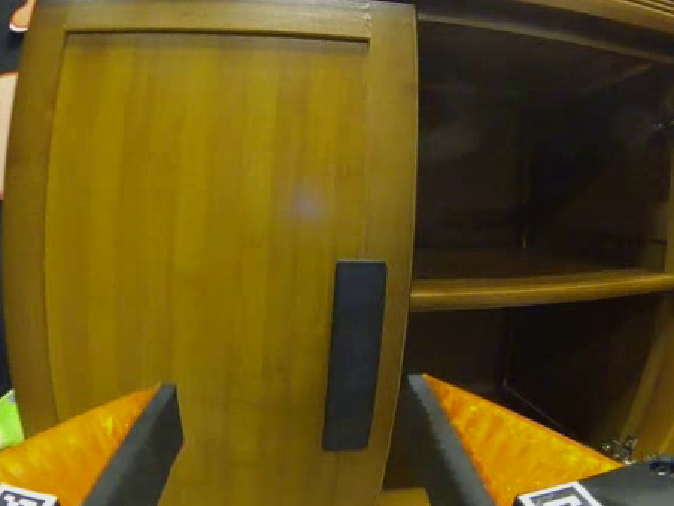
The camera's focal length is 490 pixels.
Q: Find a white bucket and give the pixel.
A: This photo doesn't show any white bucket.
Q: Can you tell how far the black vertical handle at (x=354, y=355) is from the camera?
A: 0.312 m.
